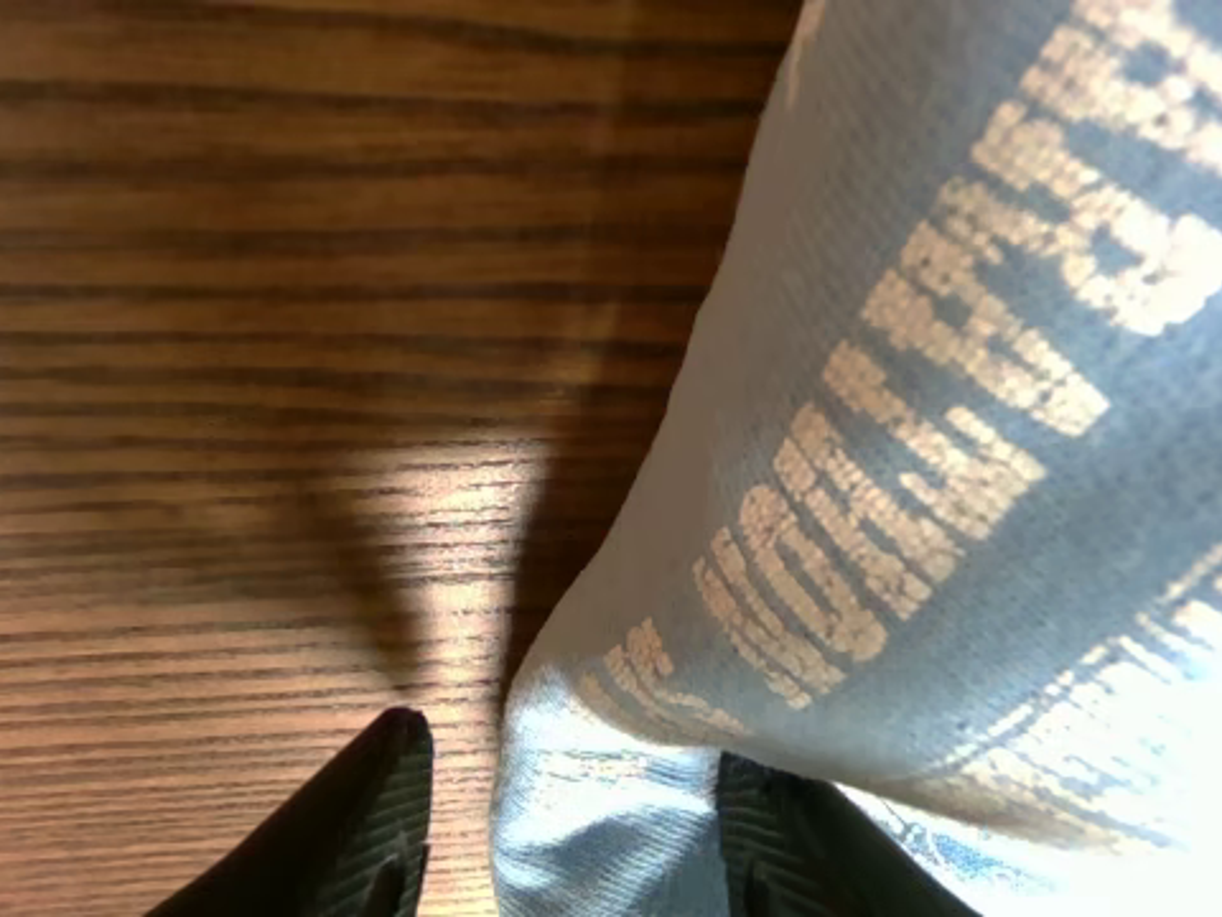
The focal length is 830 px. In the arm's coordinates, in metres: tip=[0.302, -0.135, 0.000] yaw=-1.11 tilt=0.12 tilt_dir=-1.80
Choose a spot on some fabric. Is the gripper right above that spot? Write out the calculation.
Fabric: at (983, 582)
Spot straight below the gripper: (573, 735)
Gap right in the picture ~ 0.038 m
Gap up in the picture ~ 0.028 m
Picture right, in the arm's axes = (cos(yaw), sin(yaw)) = (cos(-1.11), sin(-1.11)) = (0.445, -0.896)
Picture up, in the arm's axes = (-sin(yaw), cos(yaw)) = (0.896, 0.445)
Move = gap right * picture right + gap up * picture up = 0.038 * (0.445, -0.896) + 0.028 * (0.896, 0.445) = (0.042, -0.022) m
Goal = tip + move = (0.302, -0.135) + (0.042, -0.022) = (0.344, -0.157) m
Length of the move = sqrt(0.042**2 + (-0.022)**2) = 0.047 m
Lined up (within 0.02 m)? 0.047 >= 0.02, so no
